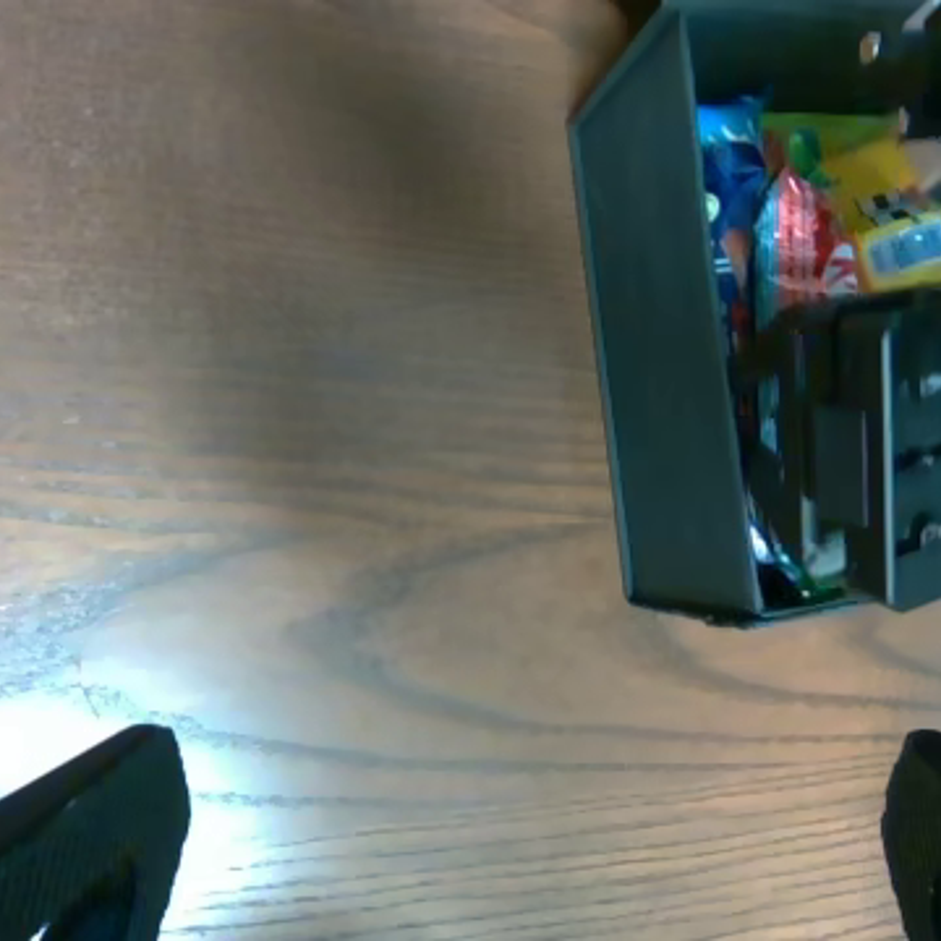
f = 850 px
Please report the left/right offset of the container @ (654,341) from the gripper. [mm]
right 40
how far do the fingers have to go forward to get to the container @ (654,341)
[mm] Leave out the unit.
195
